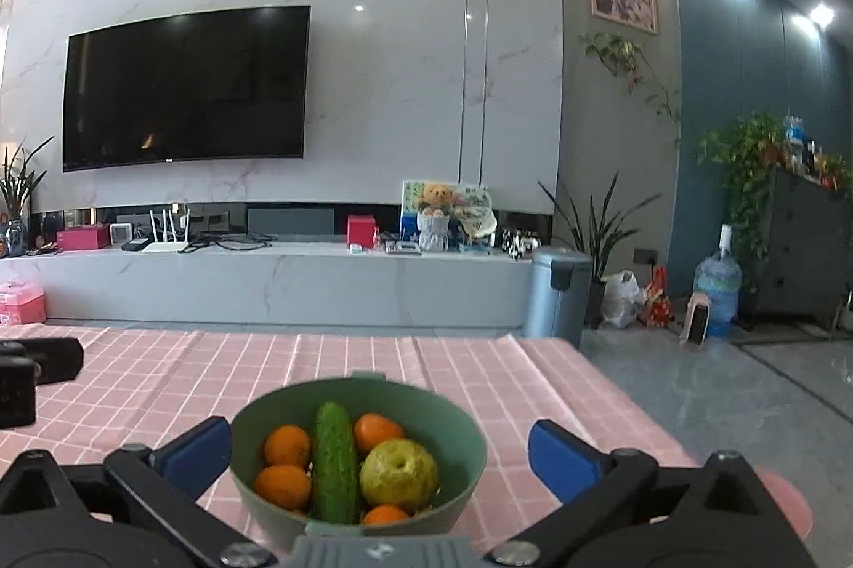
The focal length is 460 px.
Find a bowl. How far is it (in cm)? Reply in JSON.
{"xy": [451, 421], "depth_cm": 37.8}
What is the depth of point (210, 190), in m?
1.962
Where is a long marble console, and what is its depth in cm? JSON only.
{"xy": [266, 285], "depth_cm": 185.6}
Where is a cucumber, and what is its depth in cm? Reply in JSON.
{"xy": [335, 467], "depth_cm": 34.5}
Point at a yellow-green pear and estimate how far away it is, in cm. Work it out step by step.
Pixel: (399, 473)
Edge pixels: (362, 466), (438, 483)
Size in pixels = sqrt((438 - 362)^2 + (483 - 466)^2) = 78 px
Actual size ≈ 6.0 cm
Depth = focal length * actual size / size in pixels = 460 * 6.0 / 78 = 35.4 cm
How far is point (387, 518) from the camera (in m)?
0.301
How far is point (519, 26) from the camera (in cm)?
179.6
